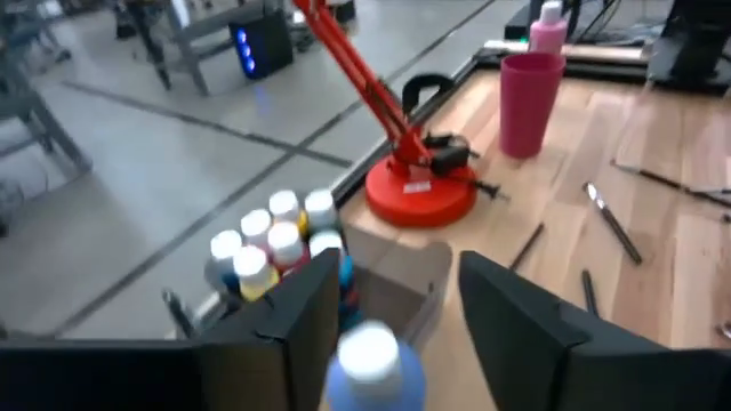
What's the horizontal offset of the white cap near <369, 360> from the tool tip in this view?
Left by 0.010 meters
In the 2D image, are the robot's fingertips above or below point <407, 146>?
Below
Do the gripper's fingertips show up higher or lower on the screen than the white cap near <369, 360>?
Higher
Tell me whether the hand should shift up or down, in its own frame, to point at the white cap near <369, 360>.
Down
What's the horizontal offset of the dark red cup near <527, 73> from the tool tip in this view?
Right by 0.183 meters
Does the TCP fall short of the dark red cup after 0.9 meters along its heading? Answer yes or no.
No
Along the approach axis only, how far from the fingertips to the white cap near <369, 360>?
0.028 meters
